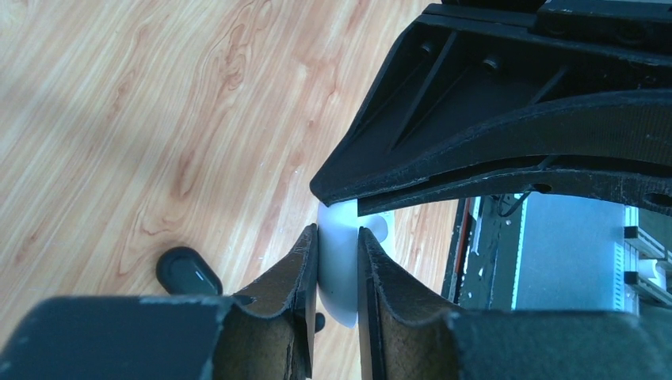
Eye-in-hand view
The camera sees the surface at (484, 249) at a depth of 54 cm.
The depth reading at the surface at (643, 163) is 9 cm.
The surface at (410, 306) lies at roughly 7 cm from the camera.
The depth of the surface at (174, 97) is 34 cm.
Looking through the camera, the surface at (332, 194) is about 14 cm away.
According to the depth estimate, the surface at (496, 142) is 10 cm from the camera.
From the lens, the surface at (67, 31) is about 30 cm away.
